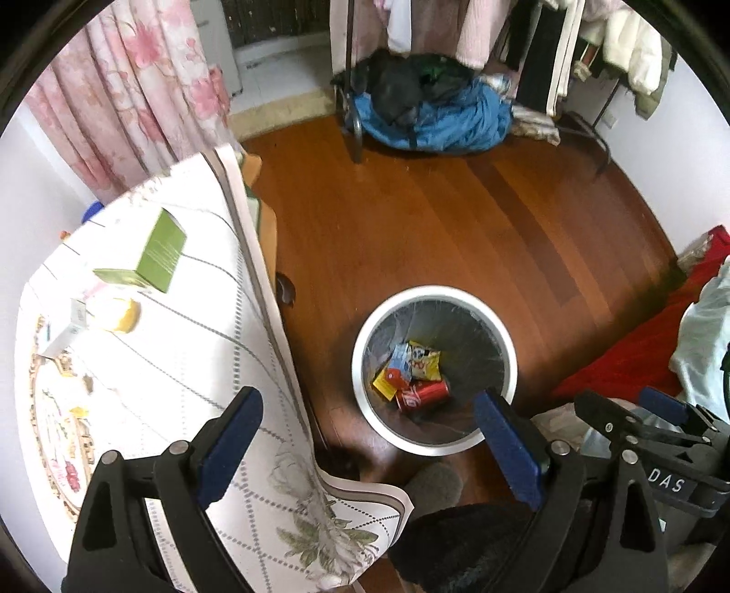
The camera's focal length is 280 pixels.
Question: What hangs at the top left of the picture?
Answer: A pink floral curtain

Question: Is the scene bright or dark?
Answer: Bright and well lit

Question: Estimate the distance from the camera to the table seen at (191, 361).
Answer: 0.211 m.

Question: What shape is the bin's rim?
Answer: The bin's rim is round.

